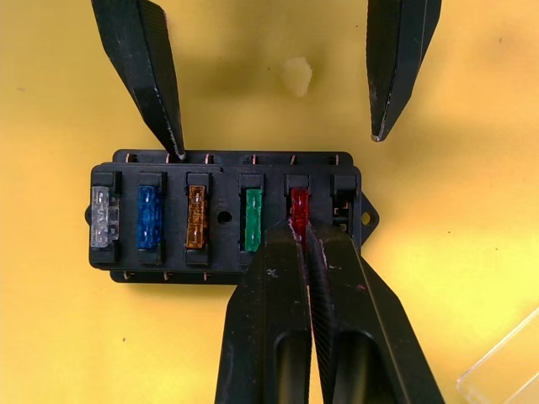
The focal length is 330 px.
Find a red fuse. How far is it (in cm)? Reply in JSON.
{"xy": [300, 195], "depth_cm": 11.0}
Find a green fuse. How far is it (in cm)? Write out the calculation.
Position in the image: (253, 204)
Edge pixels: (252, 251), (254, 189)
Apparent size = √((254 - 252)² + (251 - 189)²) = 62 px
Real size ≈ 2.1 cm
Distance = focal length · real size / apparent size = 330 · 2.1 / 62 = 11.2 cm
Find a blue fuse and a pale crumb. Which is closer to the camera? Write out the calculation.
Blue fuse: at (150, 210), depth ≈ 11.0 cm
Pale crumb: at (296, 71), depth ≈ 14.3 cm
Compare the depths: 11.0 < 14.3
Answer: blue fuse
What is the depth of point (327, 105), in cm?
14.3
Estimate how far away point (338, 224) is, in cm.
11.8
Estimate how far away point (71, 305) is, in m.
0.138
